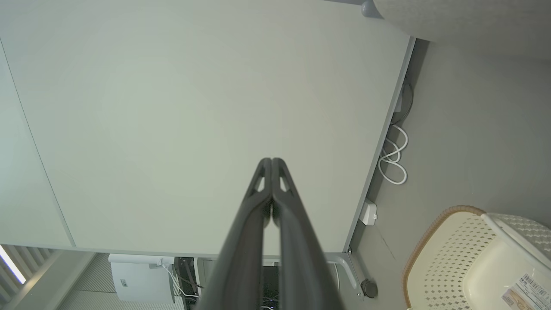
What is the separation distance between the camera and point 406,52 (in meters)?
0.605

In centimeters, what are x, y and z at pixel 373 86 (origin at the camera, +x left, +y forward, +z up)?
(-30.9, 64.3, 20.6)

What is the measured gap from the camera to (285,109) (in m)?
0.659

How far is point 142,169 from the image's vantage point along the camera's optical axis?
0.719m

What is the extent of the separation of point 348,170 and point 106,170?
0.852 m

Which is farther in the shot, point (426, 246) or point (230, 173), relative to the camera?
point (230, 173)

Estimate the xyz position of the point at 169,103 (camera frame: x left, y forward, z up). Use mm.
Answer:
(309, 629, 149)

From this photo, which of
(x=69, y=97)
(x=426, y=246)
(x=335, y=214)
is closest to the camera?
(x=426, y=246)

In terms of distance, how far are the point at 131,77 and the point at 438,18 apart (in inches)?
27.33

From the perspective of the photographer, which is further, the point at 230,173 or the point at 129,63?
the point at 230,173

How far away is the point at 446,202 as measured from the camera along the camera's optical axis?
21.18 inches

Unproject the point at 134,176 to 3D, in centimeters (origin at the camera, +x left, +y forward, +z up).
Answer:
(48.3, 73.0, -8.1)

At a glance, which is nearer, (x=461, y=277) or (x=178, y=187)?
(x=461, y=277)

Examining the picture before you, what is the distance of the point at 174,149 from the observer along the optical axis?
2.279ft

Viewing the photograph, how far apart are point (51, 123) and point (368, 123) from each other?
1009 mm

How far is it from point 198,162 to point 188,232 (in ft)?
1.096

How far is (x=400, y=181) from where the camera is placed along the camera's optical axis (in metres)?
0.723

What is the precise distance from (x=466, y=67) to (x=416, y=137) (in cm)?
23.2

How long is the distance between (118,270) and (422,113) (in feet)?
4.867

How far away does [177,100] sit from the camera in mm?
626

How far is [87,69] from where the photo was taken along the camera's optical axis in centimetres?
57.0

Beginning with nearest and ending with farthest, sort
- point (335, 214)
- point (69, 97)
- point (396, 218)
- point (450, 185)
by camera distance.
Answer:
point (450, 185) → point (69, 97) → point (396, 218) → point (335, 214)

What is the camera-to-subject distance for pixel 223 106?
644 millimetres
